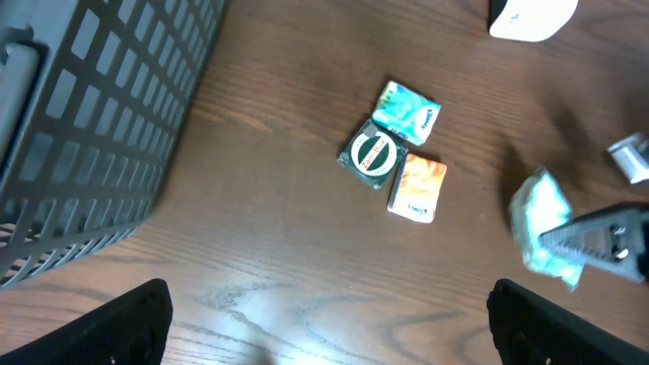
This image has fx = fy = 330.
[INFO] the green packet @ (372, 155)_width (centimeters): 6.3
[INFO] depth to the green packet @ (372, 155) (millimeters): 400
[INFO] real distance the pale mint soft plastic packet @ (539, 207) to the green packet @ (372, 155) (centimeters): 18.8
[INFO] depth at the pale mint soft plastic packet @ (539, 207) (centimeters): 34.4
